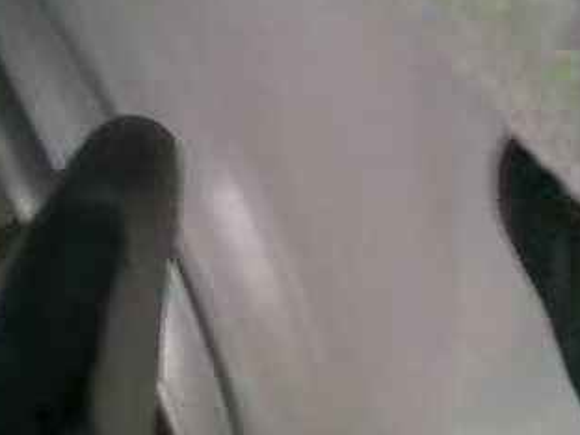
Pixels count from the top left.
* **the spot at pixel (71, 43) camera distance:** 367 millimetres
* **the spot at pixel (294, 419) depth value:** 429 millimetres
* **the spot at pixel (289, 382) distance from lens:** 407 millimetres
